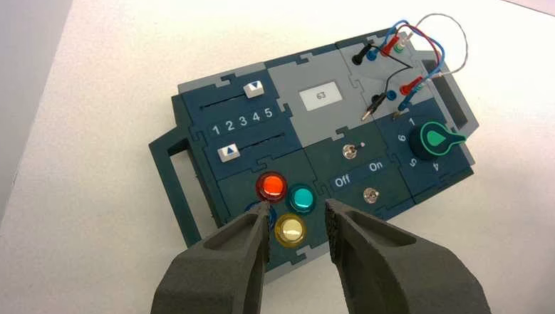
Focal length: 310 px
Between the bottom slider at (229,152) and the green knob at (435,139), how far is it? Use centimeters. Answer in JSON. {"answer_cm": 23.7}
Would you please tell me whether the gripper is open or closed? Open
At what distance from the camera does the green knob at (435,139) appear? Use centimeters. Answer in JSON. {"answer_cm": 35.6}
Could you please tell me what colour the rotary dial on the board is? Green
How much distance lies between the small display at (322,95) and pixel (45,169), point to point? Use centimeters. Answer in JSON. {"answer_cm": 33.0}
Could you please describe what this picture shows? A dark gripper is positioned over a panel board with sliders, coloured buttons, switches, a dial, a small display and plugged-in cables, resting on a pale surface.
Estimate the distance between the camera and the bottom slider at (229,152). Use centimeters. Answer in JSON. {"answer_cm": 30.1}
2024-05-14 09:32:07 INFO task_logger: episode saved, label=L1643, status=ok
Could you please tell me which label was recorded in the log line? L1643
